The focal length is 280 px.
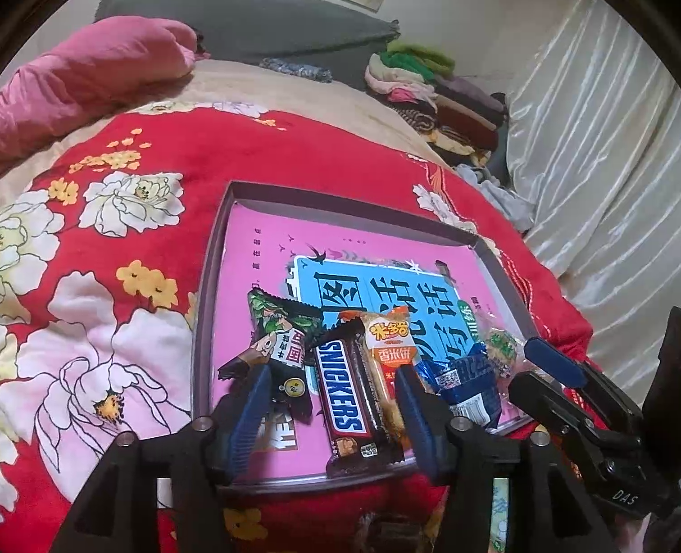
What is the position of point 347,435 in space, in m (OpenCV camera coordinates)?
(0.004, 0.080, 0.124)

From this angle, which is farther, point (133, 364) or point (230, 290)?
point (230, 290)

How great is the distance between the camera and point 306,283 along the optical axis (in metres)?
0.211

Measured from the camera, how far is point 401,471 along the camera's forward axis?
10.9 cm

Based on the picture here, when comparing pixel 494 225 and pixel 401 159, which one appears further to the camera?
pixel 401 159

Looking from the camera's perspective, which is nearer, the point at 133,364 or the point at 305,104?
the point at 133,364

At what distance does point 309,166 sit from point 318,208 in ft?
0.417

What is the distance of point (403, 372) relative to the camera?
0.355 ft

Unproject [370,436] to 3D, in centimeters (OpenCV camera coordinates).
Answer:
(1.5, 7.9, 12.2)

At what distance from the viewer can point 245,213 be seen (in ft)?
0.754

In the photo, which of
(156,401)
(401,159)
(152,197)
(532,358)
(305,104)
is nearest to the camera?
(156,401)

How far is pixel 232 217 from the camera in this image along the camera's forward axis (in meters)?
0.218

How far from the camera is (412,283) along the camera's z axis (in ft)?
0.841

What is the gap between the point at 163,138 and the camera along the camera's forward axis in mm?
286

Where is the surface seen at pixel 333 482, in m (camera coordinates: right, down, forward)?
(-0.003, 0.091, 0.099)

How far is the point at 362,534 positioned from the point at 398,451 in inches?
2.11

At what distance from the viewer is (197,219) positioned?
21.1 cm

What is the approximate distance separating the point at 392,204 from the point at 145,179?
302 mm

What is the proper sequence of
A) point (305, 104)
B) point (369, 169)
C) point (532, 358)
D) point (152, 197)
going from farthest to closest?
point (305, 104), point (369, 169), point (152, 197), point (532, 358)

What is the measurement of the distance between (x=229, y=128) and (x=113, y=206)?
260 millimetres

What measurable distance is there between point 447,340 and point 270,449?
0.550ft

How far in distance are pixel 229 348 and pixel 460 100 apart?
192.1cm

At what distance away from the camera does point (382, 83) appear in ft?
4.591
